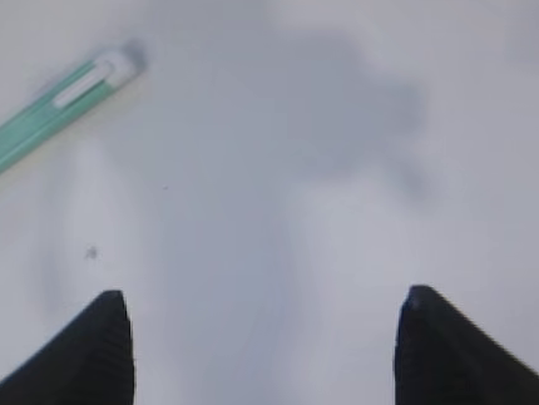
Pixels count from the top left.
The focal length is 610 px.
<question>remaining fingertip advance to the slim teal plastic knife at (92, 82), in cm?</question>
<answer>15.5 cm.</answer>
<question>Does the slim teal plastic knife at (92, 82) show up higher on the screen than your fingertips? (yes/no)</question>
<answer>Yes.</answer>
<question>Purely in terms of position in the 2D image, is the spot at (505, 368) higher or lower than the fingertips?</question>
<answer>Lower.</answer>
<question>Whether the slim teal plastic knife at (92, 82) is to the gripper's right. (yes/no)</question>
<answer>no</answer>
